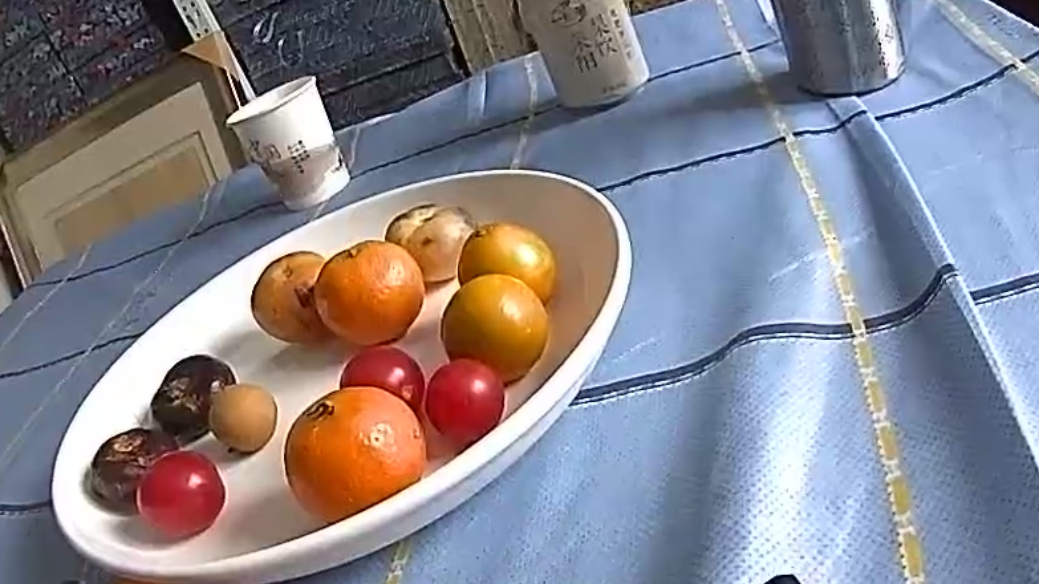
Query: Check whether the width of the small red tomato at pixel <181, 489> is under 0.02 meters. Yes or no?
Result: No.
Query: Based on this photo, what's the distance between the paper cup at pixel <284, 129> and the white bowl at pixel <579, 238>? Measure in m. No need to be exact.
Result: 0.31 meters.
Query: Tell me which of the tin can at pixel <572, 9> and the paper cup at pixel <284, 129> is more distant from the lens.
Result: The paper cup.
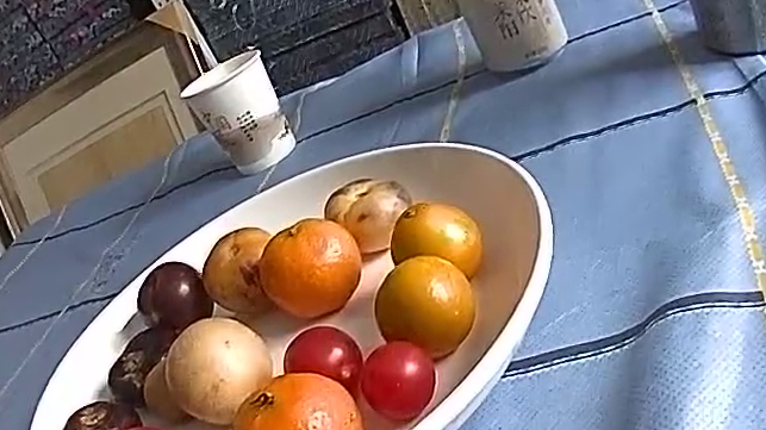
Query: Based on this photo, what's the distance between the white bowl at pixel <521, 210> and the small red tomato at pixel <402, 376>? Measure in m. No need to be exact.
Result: 0.09 meters.
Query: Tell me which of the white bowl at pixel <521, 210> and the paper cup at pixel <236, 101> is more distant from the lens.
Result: The paper cup.
